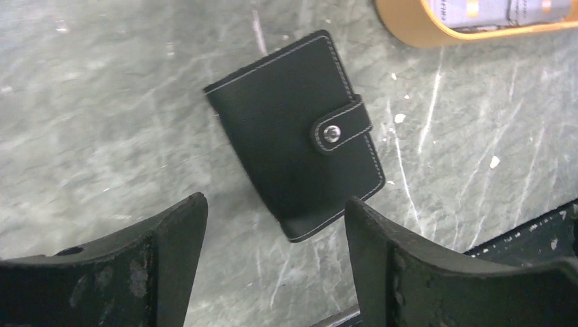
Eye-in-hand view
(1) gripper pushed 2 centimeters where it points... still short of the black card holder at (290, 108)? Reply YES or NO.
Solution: YES
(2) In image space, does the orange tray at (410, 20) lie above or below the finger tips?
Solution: above
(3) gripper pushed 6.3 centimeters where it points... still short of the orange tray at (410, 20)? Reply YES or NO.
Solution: YES
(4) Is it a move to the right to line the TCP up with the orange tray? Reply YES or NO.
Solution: YES
